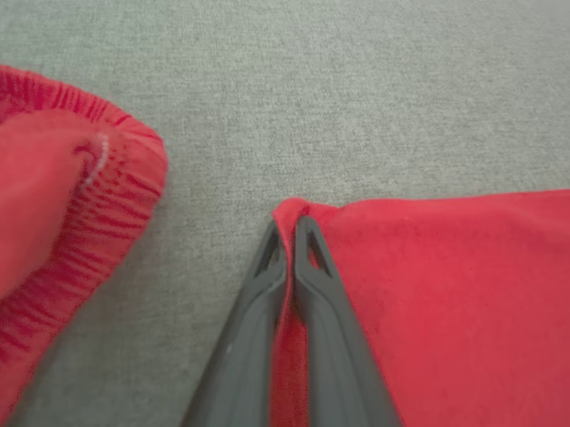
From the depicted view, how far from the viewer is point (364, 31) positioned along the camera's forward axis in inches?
5.82

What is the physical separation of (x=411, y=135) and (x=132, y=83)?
0.338 ft

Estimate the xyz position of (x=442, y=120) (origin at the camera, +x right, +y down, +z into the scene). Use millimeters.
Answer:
(62, -36, 129)

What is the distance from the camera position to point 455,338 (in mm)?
94

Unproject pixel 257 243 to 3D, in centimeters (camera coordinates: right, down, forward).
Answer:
(-0.8, 0.9, 9.9)

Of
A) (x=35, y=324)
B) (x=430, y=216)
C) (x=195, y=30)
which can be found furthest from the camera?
(x=195, y=30)

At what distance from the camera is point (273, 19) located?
14.3 cm

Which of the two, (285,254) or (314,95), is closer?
(285,254)

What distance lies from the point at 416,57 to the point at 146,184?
0.426 ft

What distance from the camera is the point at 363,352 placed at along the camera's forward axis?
2.49 inches

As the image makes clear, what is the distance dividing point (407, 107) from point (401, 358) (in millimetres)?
91

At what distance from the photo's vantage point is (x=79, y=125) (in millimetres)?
64

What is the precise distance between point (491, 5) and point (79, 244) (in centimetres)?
23.4

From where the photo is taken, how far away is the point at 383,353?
0.295ft

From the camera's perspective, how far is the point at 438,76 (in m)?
0.140

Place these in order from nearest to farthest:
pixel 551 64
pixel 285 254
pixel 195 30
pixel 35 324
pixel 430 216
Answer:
pixel 35 324 < pixel 285 254 < pixel 430 216 < pixel 195 30 < pixel 551 64

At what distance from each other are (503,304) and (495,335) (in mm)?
10

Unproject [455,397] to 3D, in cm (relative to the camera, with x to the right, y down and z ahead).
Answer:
(4.4, 4.8, 8.8)

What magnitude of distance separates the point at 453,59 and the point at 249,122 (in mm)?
103

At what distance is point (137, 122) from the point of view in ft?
0.304

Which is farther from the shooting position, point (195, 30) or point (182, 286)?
point (195, 30)

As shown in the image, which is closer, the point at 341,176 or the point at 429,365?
the point at 429,365

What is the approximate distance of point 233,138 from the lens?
0.367 ft
